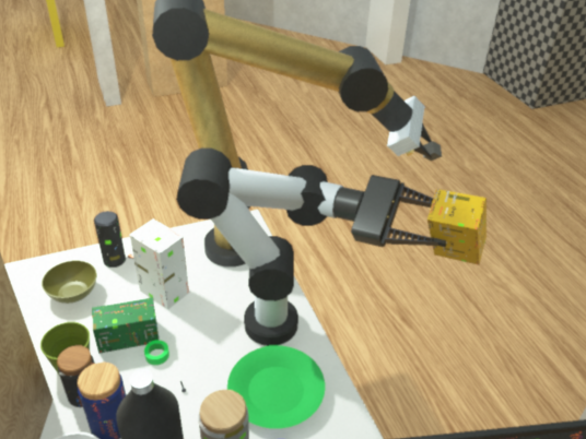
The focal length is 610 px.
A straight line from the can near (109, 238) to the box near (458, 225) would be 0.77 meters long.
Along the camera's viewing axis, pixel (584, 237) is 2.54 meters out.
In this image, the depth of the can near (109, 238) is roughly 1.37 meters.
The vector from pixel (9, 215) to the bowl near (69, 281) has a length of 1.34 meters.
